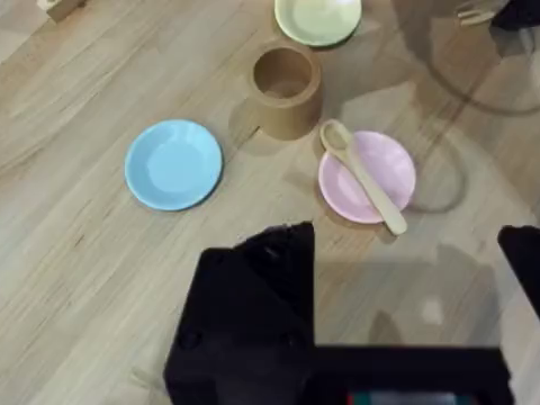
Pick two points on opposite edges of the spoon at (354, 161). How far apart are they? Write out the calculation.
True size ≈ 10.8 cm
Endpoints: (324, 122), (406, 227)
Apparent size = √((406 - 324)² + (227 - 122)²) = 133 px
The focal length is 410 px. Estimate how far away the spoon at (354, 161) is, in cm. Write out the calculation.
Depth = focal length × true size / apparent size = 410 × 10.8 / 133 = 33.3 cm
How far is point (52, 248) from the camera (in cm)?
32.9
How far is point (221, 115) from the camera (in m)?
0.360
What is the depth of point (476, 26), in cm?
38.4
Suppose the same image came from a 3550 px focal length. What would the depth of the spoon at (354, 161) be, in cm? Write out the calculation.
Depth = focal length × true size / apparent size = 3550 × 10.8 / 133 = 288.3 cm
